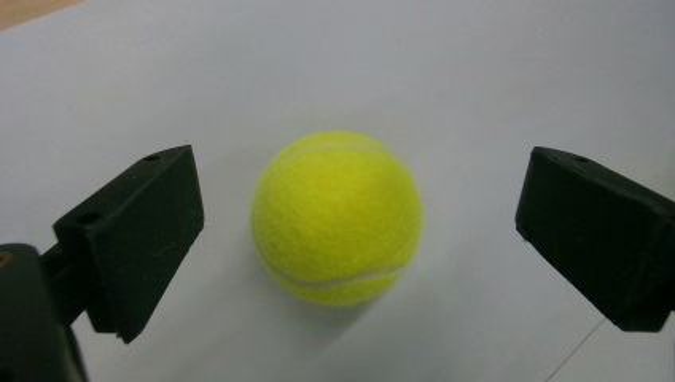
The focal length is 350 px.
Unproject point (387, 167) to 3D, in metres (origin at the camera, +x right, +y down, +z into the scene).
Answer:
(0.017, -0.008, 0.118)

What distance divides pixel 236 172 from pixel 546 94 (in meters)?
0.191

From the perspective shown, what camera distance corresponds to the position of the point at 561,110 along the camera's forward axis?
8.26 inches

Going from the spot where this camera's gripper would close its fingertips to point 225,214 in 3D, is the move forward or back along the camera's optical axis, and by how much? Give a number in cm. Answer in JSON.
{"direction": "forward", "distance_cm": 5.6}

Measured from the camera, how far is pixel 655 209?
0.061 meters

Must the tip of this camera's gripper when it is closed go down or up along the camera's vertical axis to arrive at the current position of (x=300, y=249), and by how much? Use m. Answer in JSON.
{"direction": "down", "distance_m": 0.023}

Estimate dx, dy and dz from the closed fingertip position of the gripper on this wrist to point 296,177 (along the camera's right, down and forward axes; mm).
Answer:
(-18, 0, 4)

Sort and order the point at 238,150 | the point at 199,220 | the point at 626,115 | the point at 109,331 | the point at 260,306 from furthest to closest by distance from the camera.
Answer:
the point at 626,115 > the point at 238,150 > the point at 260,306 > the point at 199,220 > the point at 109,331

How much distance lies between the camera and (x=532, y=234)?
0.291 feet

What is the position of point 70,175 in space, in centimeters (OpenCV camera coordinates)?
(-12.5, -0.7, 16.0)

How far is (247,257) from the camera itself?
0.159 m

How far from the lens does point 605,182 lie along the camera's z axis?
7.0cm

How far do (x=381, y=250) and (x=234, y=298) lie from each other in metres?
0.078

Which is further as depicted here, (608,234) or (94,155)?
(94,155)

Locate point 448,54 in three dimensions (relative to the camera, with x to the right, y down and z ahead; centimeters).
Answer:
(6.8, -8.3, 21.0)

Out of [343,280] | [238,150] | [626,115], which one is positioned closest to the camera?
[343,280]

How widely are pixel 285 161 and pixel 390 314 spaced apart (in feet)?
0.291

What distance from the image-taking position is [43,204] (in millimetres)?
155

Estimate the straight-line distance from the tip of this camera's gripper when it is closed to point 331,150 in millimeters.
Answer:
14

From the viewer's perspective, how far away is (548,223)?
83mm

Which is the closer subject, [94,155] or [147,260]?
[147,260]

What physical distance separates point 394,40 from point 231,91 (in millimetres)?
101

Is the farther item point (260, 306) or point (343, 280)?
point (260, 306)

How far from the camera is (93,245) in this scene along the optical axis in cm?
5.9

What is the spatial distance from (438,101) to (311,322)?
0.138 metres

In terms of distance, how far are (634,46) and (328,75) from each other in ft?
0.707

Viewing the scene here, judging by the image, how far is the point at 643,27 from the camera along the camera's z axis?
9.56 inches
